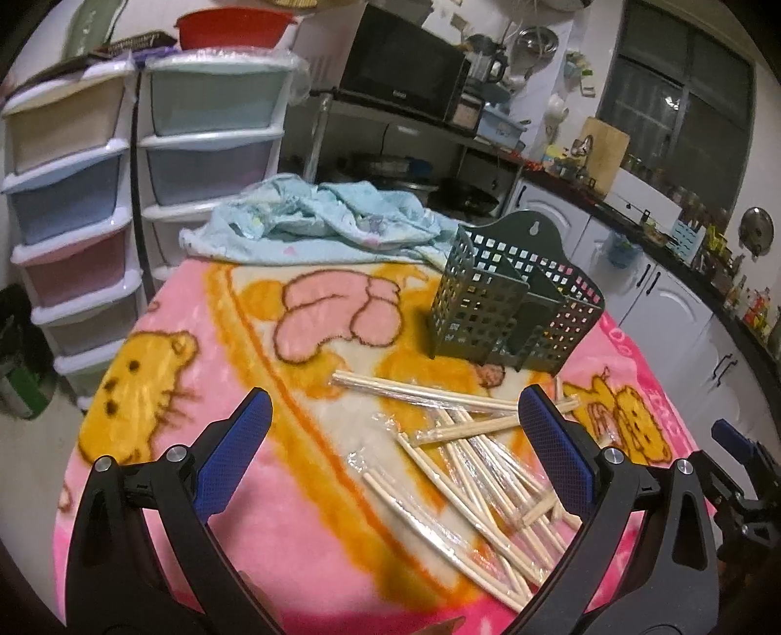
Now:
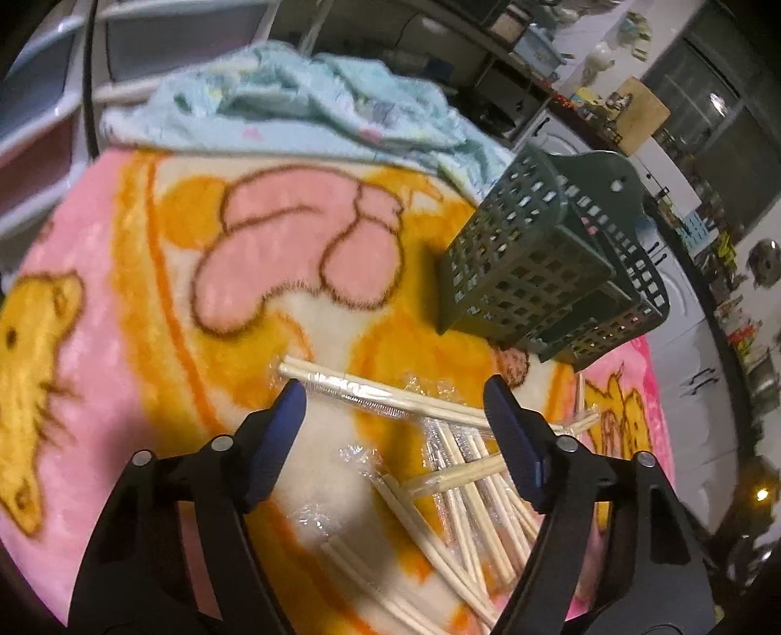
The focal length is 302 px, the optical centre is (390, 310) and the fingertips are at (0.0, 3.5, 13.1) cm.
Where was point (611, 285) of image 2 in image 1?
[532, 295]
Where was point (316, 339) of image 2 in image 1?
[353, 363]
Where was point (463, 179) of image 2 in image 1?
[442, 261]
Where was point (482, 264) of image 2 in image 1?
[446, 307]
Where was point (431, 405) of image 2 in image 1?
[427, 391]
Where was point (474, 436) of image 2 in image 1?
[460, 409]
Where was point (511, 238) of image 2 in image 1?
[456, 285]
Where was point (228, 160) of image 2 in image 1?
[279, 269]
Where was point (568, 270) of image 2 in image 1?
[497, 294]
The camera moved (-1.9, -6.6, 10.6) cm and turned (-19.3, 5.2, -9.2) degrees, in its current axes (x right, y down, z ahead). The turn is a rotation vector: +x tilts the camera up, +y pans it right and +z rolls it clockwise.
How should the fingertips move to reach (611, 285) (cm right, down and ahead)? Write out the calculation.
In image 1: (532, 295)
Lens distortion: too large to triangulate
Estimated depth ≈ 15.2 cm
Right of the camera ≈ 13.9 cm
Down from the camera ≈ -1.6 cm
Offset = (right, down, depth) - fingertips = (13.9, -1.6, 15.2) - (0.0, 3.5, 13.1) = (13.9, -5.1, 2.1) cm
If I closed now, would that point be between the fingertips? no
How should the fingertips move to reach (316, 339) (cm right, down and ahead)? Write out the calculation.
In image 1: (353, 363)
Lens distortion: small
Without the rotation = (353, 363) rotated by (19.3, -5.2, 9.2) degrees = (325, 252)
Parallax in y = 252 - 339 = -87 px
Pixels from centre = 252 - 310 = -58 px
Depth = (focal length × move down - pixels from centre × move ahead) / parallax = (302 × (-6.6) - (-58) × 10.6) / (-87) = (-1993.2 - (-614.8)) / (-87) = -1378.4 / (-87) = 15.8 cm
Right of the camera = (x - centre x) × depth / focal length = (316 - 390) × 15.8 / 302 = -3.9 cm
Down from the camera = (y - centre y) × depth / focal length = (339 - 310) × 15.8 / 302 = 1.5 cm
Offset = (right, down, depth) - fingertips = (-3.9, 1.5, 15.8) - (0.0, 3.5, 13.1) = (-3.9, -2.0, 2.7) cm
If I closed now, would that point be between the fingertips? no
